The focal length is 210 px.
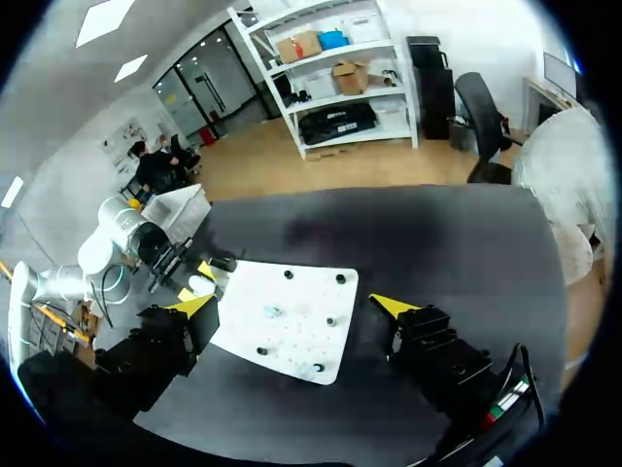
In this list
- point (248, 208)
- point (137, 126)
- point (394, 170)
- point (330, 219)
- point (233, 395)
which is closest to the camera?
point (233, 395)

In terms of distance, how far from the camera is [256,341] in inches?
9.96

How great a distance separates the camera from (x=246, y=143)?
3160mm

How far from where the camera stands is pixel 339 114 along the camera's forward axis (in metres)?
1.693

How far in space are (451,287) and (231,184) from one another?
7.950ft

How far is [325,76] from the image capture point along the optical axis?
4.335 ft

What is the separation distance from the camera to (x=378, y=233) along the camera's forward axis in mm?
304

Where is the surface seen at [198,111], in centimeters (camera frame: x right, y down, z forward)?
(-224.5, -257.0, 365.7)

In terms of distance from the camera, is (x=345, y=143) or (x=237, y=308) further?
(x=345, y=143)

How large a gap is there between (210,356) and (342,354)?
0.210m

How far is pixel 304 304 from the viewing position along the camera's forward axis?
269 millimetres

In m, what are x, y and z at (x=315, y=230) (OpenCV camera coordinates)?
(0.027, 0.006, 0.360)

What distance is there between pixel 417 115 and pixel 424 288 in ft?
6.681

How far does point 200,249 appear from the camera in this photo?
455mm

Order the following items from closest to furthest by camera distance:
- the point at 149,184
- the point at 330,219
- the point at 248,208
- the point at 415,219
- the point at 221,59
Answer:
the point at 415,219
the point at 330,219
the point at 248,208
the point at 149,184
the point at 221,59

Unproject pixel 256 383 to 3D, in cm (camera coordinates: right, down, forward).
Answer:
(-5.9, 21.2, 21.4)

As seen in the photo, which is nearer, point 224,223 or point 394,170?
point 224,223

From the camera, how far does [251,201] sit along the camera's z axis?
0.504m

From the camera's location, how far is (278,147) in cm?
251.6

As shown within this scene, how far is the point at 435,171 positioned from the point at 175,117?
524.4 centimetres

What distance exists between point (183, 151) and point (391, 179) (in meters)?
3.168

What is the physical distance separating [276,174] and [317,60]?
48.82 inches
